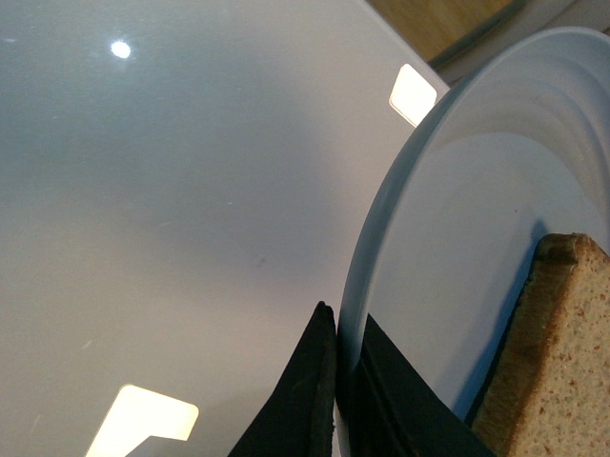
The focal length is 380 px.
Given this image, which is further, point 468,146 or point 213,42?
point 213,42

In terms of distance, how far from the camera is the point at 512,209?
146 millimetres

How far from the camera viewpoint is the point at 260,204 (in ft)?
1.135

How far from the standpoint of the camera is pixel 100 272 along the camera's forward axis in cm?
27.1

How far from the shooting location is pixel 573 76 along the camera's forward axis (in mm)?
142

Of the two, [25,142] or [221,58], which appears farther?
[221,58]

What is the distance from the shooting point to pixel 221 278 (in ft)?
1.039

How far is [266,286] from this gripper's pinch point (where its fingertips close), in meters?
0.241

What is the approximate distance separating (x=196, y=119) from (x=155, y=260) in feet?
0.412

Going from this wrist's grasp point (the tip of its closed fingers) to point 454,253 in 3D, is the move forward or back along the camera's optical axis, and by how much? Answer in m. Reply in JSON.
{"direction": "forward", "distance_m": 0.027}

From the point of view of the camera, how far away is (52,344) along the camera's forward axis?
0.252 metres

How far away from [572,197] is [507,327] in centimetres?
7.0

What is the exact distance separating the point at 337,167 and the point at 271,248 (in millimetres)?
119

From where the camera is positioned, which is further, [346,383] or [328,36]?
[328,36]

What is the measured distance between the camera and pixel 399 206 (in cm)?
8.5

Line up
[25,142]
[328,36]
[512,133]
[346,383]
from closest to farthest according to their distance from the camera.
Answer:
[346,383] < [512,133] < [25,142] < [328,36]

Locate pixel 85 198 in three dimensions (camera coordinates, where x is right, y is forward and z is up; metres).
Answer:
(-0.158, 0.272, 0.026)

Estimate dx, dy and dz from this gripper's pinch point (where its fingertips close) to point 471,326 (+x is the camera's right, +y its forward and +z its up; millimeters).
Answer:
(51, 34, -12)

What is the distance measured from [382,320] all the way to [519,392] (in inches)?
2.28

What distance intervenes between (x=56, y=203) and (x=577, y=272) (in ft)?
0.988

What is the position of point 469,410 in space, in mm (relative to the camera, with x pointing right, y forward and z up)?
(60, 137, -64)

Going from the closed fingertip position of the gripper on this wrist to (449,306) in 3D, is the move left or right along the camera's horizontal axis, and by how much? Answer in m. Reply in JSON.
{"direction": "right", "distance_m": 0.041}

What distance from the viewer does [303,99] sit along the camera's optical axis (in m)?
0.389

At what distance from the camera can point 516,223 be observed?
0.148 meters

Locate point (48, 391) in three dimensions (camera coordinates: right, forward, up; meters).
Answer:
(-0.169, 0.248, -0.104)

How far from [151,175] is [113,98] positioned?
6.6 cm

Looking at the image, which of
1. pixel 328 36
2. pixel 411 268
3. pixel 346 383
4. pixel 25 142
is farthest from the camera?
pixel 328 36
